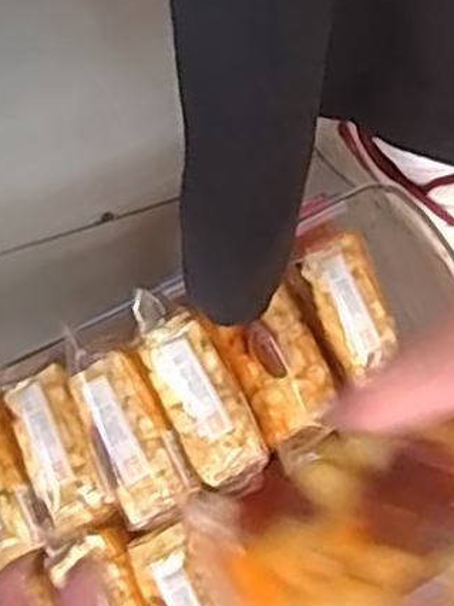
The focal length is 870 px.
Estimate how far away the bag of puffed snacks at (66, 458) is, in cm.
40.5
